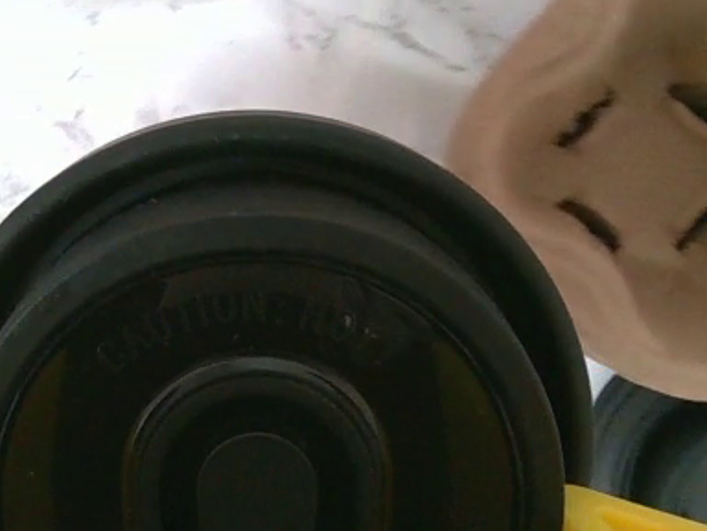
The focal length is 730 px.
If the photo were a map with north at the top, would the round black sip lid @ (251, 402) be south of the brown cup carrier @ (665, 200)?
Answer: yes
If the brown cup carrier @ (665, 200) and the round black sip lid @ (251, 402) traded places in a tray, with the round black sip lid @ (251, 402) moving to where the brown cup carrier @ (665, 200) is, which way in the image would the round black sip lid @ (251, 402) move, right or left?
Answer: right
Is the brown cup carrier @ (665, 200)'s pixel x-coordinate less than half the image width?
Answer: no
